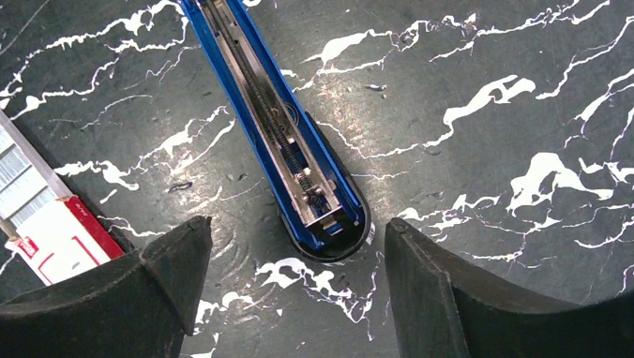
The depth of the surface at 449,67 is 22 cm.
The surface at 592,301 sits 23 cm from the camera.
Seen from the camera, the surface at 474,106 lies at a depth of 22 cm.
The estimated depth of the surface at 24,88 from the camera is 21 cm.
The distance from the surface at 24,88 to the surface at 89,174 is 6 cm.
Along the camera's viewing axis, the surface at 298,318 is 23 cm out.
